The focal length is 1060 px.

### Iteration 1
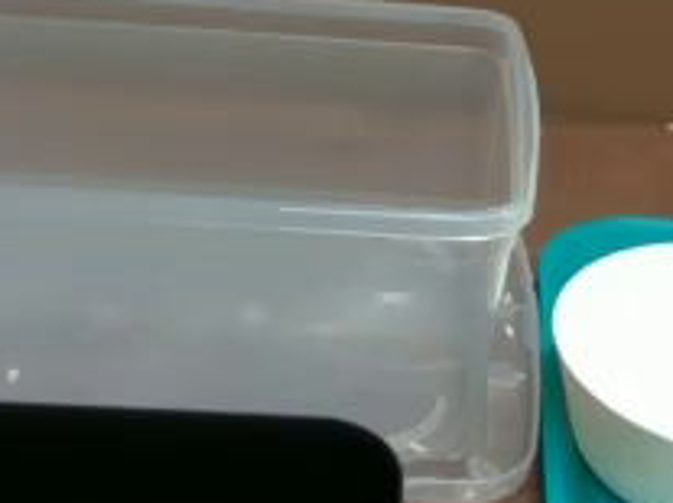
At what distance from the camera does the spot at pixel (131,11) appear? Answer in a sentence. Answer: The camera sees the spot at pixel (131,11) at a depth of 45.2 cm.
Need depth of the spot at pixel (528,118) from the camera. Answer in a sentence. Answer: From the lens, the spot at pixel (528,118) is about 33.9 cm away.
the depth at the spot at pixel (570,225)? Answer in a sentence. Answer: The estimated depth of the spot at pixel (570,225) from the camera is 49.7 cm.
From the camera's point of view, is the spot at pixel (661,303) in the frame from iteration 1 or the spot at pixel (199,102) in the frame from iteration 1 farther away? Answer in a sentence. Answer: Between the spot at pixel (199,102) in the frame from iteration 1 and the spot at pixel (661,303) in the frame from iteration 1, the one lying at greater depth is the spot at pixel (199,102) in the frame from iteration 1.

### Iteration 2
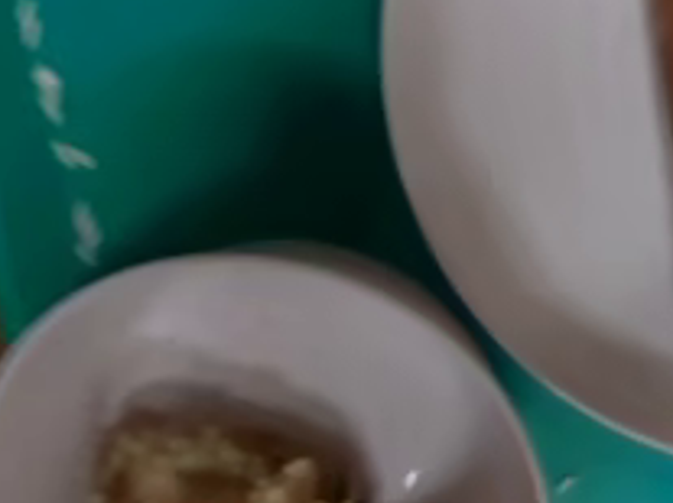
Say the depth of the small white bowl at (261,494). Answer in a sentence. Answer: In camera coordinates, the small white bowl at (261,494) has a depth of 24.9 cm.
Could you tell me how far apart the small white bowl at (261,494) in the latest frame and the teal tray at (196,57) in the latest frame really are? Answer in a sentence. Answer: The Euclidean distance from the small white bowl at (261,494) in the latest frame to the teal tray at (196,57) in the latest frame measures 10.1 cm.

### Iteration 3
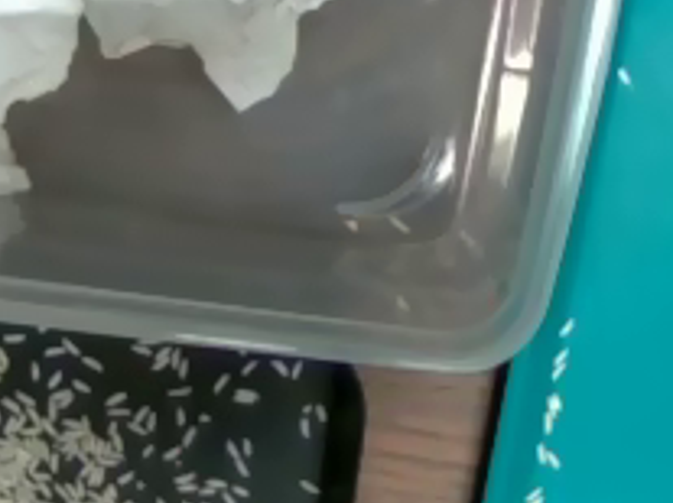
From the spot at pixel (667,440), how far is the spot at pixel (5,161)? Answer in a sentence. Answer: Between the spot at pixel (667,440) and the spot at pixel (5,161), the distance is 22.1 cm.
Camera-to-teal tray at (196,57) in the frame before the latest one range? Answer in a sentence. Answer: The camera is separated from the teal tray at (196,57) in the frame before the latest one by 24.2 cm.
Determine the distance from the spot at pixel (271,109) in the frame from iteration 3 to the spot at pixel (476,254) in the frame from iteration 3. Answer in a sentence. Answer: In the real scene, the spot at pixel (271,109) in the frame from iteration 3 and the spot at pixel (476,254) in the frame from iteration 3 are separated by 7.5 cm, point to point.
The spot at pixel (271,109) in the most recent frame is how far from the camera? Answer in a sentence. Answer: The spot at pixel (271,109) in the most recent frame sits 31.8 cm from the camera.
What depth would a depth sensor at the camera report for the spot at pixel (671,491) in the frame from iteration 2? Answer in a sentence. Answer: Judging by eye, the spot at pixel (671,491) in the frame from iteration 2 is 25.3 cm from the camera.
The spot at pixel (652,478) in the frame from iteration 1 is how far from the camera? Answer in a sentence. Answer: The range from the camera to the spot at pixel (652,478) in the frame from iteration 1 is 30.9 cm.
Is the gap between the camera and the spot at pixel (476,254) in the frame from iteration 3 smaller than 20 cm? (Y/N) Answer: N.
